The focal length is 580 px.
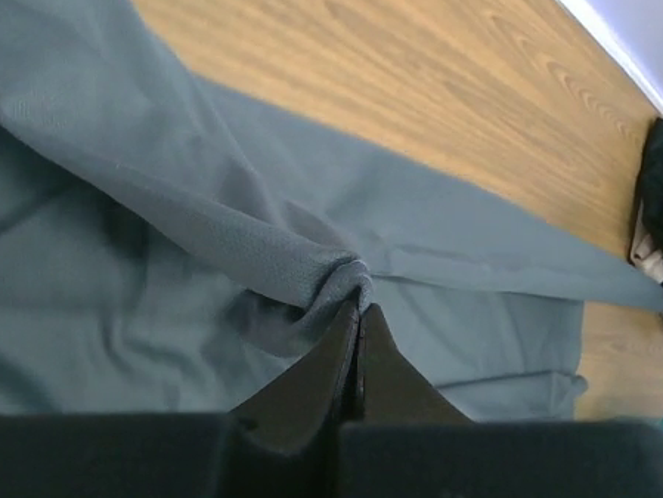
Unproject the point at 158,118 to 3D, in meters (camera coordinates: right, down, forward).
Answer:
(-0.073, -0.056, 0.254)

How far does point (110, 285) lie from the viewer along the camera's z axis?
259 millimetres

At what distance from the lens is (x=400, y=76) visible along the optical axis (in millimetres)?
378

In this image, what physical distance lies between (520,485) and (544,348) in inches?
20.45

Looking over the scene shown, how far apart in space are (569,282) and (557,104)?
0.574 ft

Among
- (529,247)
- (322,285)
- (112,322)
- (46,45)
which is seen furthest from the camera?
(529,247)

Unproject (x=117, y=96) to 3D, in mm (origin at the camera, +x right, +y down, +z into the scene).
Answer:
(-87, -62, 244)

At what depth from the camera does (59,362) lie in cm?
24.6

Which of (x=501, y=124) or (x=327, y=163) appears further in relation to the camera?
(x=501, y=124)

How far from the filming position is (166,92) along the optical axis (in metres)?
0.26

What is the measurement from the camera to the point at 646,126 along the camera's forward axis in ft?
2.17

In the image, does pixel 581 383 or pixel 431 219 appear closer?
pixel 431 219

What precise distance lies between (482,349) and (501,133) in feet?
0.57

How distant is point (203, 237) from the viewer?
0.19 metres

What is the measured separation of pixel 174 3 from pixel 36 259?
13.2 cm

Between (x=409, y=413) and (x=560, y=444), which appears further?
(x=409, y=413)

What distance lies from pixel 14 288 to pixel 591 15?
1.824 feet

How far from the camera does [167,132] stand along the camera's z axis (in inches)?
10.08

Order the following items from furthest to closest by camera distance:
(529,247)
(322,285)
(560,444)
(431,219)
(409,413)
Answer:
(529,247), (431,219), (322,285), (409,413), (560,444)

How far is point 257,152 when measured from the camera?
0.30 meters

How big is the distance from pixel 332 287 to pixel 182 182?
0.13m

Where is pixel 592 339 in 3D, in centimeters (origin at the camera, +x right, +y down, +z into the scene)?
(27.4, 9.4, 58.3)

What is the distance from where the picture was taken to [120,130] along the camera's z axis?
0.799 feet
